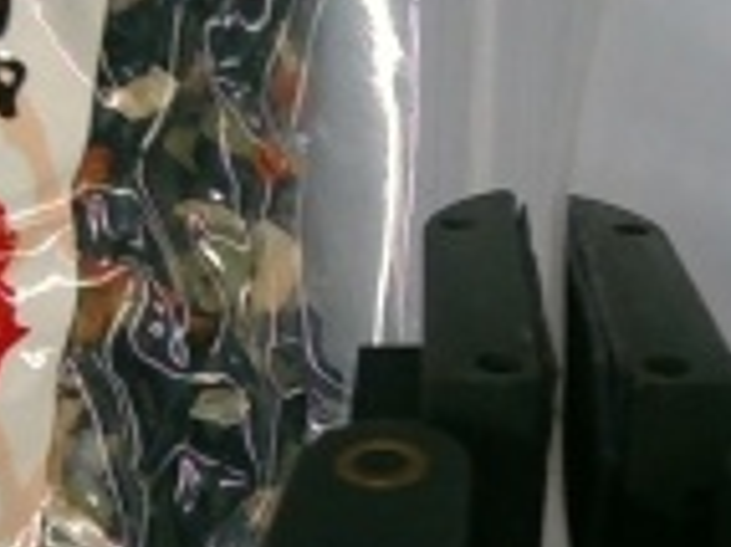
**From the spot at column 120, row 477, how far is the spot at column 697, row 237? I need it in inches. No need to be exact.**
3 inches.

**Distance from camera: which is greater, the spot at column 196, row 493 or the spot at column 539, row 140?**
The spot at column 539, row 140.

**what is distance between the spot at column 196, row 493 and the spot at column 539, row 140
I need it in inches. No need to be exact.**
2 inches.

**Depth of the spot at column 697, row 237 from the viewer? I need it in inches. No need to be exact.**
5 inches.

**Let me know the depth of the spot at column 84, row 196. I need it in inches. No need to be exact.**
5 inches.

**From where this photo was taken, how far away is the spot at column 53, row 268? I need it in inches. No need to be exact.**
5 inches.

